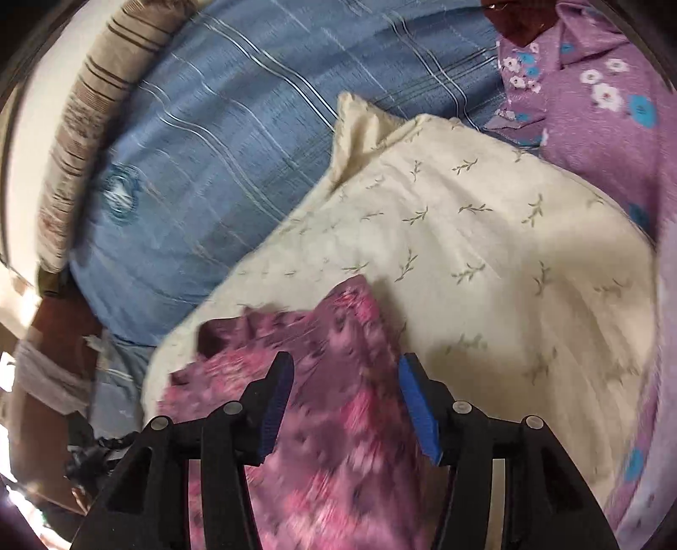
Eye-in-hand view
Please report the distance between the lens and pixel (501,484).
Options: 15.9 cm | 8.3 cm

8.3 cm

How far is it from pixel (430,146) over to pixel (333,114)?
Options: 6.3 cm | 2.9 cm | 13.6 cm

13.6 cm

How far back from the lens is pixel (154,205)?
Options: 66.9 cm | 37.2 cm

37.2 cm

